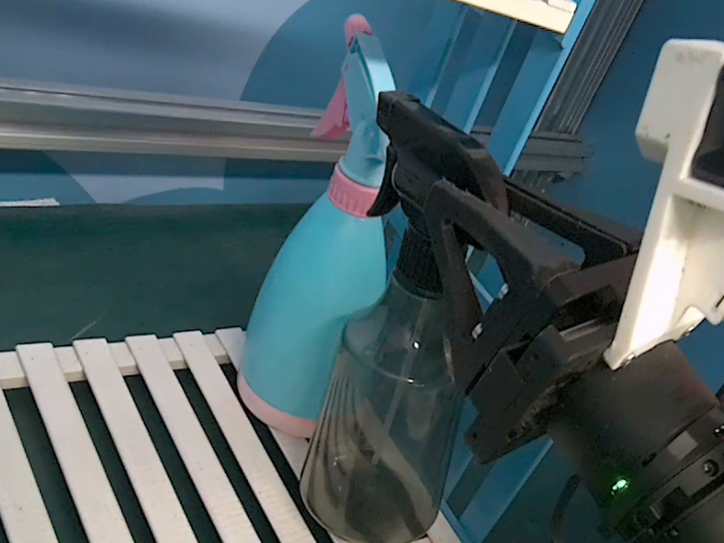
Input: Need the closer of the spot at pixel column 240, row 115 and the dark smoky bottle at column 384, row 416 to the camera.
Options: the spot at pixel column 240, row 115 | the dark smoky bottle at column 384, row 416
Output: the dark smoky bottle at column 384, row 416
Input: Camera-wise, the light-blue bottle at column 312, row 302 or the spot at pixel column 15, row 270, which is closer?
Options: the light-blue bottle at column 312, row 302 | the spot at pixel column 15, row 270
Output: the light-blue bottle at column 312, row 302
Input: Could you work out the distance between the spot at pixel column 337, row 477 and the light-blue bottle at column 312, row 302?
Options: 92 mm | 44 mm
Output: 92 mm
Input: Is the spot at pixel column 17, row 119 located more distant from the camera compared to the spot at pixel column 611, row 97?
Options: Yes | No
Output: No
